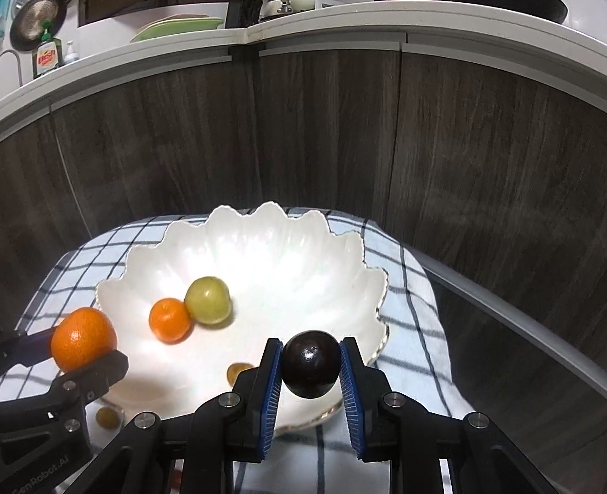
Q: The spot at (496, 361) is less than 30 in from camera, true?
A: yes
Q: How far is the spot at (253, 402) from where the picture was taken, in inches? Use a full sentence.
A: Relative to the camera, the spot at (253, 402) sits at a depth of 3 in.
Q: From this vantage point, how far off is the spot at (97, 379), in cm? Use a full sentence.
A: The spot at (97, 379) lies at roughly 10 cm from the camera.
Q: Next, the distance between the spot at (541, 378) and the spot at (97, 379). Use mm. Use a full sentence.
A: The straight-line distance between the spot at (541, 378) and the spot at (97, 379) is 557 mm.
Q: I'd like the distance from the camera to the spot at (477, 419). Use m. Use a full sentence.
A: In camera coordinates, the spot at (477, 419) has a depth of 0.06 m.
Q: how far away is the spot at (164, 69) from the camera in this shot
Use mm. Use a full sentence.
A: From the lens, the spot at (164, 69) is about 441 mm away.
